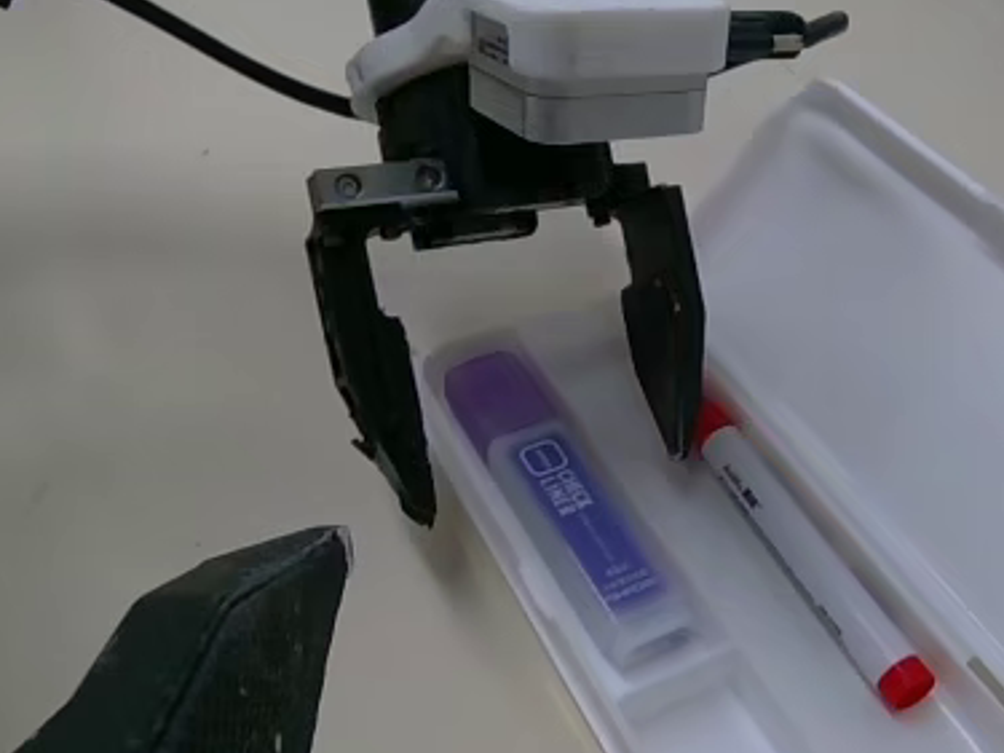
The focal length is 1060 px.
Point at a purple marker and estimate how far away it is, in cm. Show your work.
Position in the image: (633, 612)
Endpoints: (527, 529), (600, 484)
Size in pixels = √((600 - 527)² + (529 - 484)²) = 86 px
True size ≈ 2.4 cm
Distance from the camera = focal length · true size / size in pixels = 1060 · 2.4 / 86 = 29.6 cm
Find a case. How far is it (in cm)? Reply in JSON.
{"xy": [919, 357], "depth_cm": 29.8}
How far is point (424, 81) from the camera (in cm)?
25.1
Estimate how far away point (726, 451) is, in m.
0.314
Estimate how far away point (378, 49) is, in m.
0.252
